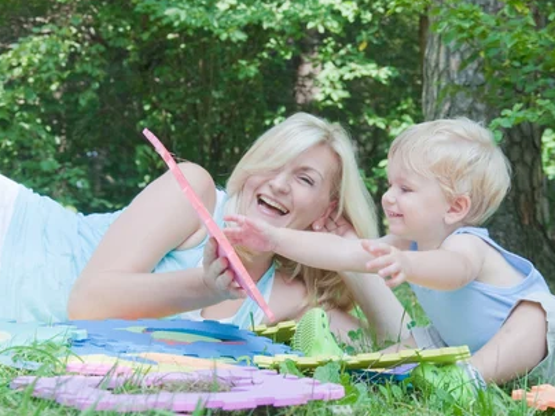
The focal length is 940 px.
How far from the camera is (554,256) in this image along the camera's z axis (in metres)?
5.74

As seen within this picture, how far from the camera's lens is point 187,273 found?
8.63 feet

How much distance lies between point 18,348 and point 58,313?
3.35ft

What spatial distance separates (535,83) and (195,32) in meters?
5.12

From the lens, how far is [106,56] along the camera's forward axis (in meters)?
9.08

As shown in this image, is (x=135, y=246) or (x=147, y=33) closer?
(x=135, y=246)

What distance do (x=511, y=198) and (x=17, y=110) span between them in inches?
181

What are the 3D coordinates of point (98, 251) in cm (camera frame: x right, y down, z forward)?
(-54, 13, 286)

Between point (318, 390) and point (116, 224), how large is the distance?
1.35 metres

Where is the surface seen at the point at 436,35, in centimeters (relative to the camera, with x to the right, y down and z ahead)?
(88, -96, 522)

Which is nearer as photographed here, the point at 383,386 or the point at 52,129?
the point at 383,386

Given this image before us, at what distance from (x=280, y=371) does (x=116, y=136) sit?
7.49m

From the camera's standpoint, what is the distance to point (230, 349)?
2.54 metres

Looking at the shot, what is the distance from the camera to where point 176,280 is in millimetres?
2643

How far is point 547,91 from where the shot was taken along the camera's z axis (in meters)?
4.25

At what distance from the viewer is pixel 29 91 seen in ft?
25.9

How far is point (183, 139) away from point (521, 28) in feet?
18.7

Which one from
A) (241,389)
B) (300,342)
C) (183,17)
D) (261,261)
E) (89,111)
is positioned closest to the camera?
(241,389)

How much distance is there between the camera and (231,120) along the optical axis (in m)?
9.31

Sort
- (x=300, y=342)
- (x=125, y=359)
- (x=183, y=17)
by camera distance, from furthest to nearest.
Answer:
(x=183, y=17)
(x=300, y=342)
(x=125, y=359)

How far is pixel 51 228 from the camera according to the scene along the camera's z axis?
334 cm

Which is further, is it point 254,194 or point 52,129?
point 52,129

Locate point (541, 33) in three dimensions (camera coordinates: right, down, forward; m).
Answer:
(1.15, -0.76, 4.06)
